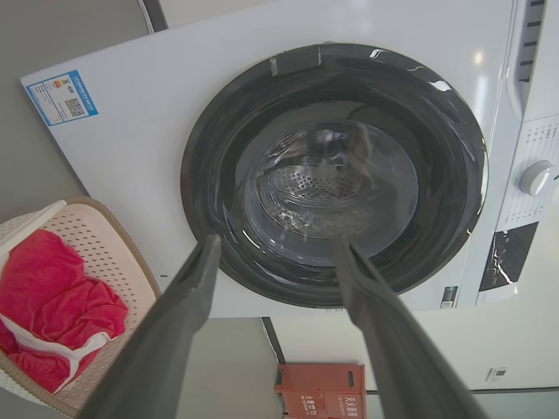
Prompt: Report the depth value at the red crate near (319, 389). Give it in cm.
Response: 201.0

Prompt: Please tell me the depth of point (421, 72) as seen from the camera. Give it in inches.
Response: 16.0

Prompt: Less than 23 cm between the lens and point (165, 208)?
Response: no

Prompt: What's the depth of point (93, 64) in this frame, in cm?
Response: 47.2

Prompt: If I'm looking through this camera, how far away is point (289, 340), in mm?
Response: 1996

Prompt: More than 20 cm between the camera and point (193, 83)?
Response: yes

